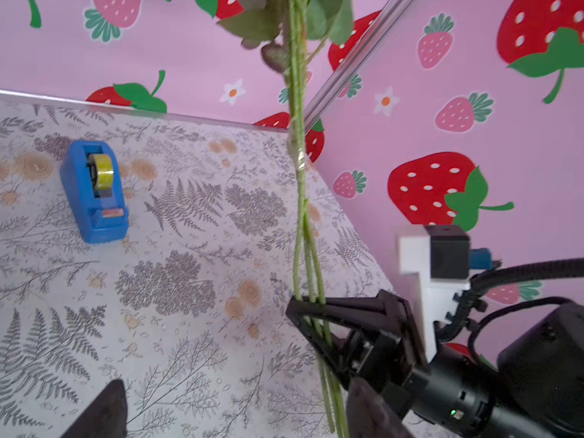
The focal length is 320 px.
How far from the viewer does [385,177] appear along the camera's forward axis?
78.1cm

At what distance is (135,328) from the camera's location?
1.096ft

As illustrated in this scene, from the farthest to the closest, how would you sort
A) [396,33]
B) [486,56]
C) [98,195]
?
[396,33], [486,56], [98,195]

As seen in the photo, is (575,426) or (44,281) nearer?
(575,426)

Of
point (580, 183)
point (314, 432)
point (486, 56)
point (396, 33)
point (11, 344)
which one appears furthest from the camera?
point (396, 33)

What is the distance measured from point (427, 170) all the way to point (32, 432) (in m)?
0.740

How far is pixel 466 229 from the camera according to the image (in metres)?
0.699

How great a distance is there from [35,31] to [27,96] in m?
0.092

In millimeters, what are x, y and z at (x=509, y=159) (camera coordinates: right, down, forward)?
(380, -101, 646)

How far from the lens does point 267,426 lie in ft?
1.242

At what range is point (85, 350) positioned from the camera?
29.2cm

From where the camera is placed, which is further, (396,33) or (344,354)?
(396,33)

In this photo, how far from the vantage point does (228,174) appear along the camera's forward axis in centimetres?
57.5

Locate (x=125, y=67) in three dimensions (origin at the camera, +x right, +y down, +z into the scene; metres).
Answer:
(-0.260, -0.220, 0.457)

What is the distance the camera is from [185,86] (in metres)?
0.556

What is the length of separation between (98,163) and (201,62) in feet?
0.929

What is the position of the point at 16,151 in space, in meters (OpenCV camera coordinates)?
(-0.340, -0.078, 0.345)

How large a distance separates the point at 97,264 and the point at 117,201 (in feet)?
0.240

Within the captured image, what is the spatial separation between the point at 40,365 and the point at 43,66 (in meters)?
0.356

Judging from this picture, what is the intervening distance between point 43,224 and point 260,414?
12.66 inches

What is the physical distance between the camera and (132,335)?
1.077 feet

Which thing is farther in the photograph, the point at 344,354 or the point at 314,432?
the point at 314,432

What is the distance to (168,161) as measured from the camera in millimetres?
498
